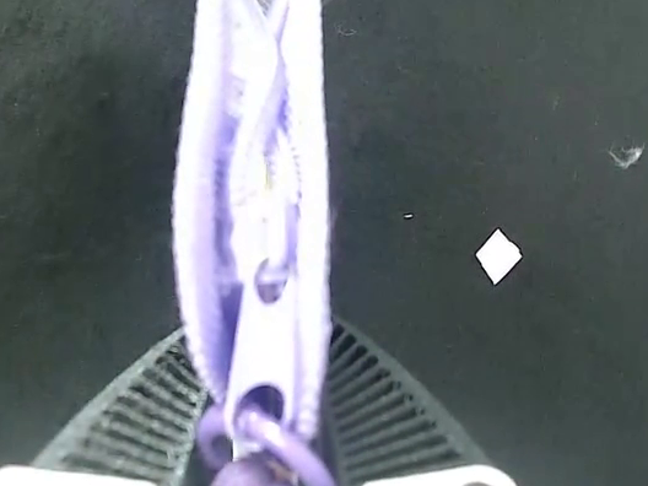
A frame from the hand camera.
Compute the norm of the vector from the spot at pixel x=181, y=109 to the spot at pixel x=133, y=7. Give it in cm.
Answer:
6.3
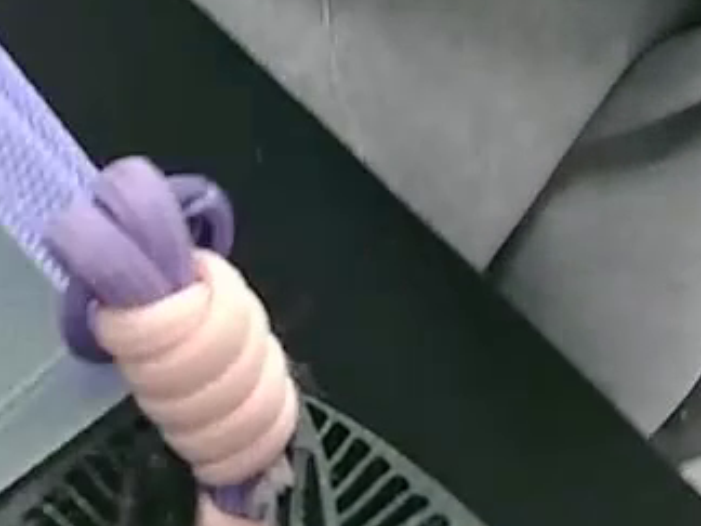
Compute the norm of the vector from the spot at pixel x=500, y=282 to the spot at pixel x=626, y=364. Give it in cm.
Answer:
6.1
